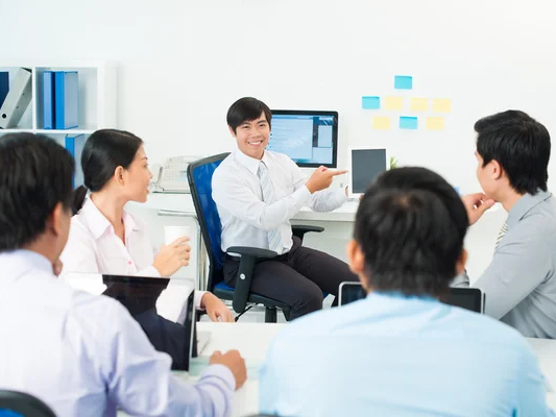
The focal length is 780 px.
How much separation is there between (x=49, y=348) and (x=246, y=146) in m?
2.32

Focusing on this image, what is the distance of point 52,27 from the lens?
455 cm

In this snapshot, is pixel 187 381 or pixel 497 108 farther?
pixel 497 108

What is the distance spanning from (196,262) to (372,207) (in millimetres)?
3309

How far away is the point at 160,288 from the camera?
171 cm

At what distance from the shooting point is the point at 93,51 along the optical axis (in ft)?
14.9

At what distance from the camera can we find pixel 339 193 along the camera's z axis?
3620 millimetres

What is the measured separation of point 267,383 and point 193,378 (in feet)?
2.06

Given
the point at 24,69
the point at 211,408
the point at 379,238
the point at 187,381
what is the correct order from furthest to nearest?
1. the point at 24,69
2. the point at 187,381
3. the point at 211,408
4. the point at 379,238

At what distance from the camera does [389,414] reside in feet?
3.57

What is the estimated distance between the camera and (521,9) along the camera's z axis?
13.9 feet

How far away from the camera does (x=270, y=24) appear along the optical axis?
4403 millimetres

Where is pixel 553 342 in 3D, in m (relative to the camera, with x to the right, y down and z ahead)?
(0.72, 0.35, 2.05)

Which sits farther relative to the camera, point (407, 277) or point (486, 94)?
point (486, 94)

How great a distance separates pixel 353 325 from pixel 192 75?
3565mm

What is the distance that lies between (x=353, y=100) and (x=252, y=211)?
1410 mm

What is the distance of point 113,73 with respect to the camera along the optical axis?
4.48 meters

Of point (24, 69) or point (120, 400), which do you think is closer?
point (120, 400)

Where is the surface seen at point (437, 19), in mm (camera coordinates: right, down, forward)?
(880, -1044, 4293)

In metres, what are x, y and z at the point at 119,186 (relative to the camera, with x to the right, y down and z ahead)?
(-0.47, -0.07, 2.33)

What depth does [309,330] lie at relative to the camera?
1.13m

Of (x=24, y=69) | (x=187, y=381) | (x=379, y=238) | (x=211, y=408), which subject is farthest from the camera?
(x=24, y=69)

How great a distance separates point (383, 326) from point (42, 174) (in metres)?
0.58
